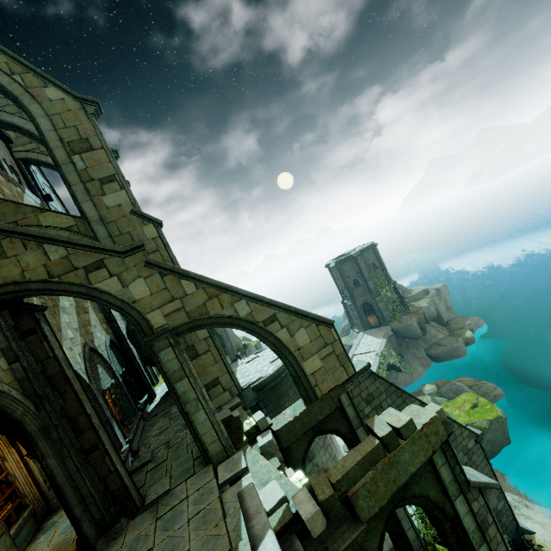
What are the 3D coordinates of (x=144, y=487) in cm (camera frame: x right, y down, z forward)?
(-453, 732, 950)

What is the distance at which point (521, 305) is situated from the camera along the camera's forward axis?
49531 millimetres

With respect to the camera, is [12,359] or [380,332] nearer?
[12,359]

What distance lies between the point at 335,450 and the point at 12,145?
95.0 feet

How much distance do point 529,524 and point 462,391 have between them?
10290 millimetres

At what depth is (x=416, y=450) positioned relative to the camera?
22.0ft

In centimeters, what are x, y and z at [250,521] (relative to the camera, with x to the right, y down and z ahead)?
(-41, 410, 460)

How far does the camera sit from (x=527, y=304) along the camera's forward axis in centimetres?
4884

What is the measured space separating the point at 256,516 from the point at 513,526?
16.1 meters

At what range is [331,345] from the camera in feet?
35.6

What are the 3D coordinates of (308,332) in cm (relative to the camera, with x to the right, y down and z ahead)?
(128, 220, 1060)

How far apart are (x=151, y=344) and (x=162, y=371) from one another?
37.8 inches

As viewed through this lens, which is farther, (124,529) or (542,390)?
(542,390)

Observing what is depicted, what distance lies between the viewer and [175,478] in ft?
29.7

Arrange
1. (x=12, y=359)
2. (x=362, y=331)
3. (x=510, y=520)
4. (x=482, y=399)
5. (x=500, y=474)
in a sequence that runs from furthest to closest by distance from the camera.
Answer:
(x=362, y=331)
(x=482, y=399)
(x=500, y=474)
(x=510, y=520)
(x=12, y=359)

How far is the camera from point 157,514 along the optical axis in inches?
308

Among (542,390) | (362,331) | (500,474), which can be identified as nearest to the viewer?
(500,474)

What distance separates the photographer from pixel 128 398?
1559cm

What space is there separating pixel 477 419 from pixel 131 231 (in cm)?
2385

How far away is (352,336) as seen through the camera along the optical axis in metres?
38.5

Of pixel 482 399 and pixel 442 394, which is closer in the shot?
pixel 482 399

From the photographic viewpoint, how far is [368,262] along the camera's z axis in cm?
3466

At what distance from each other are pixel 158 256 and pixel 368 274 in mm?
27119
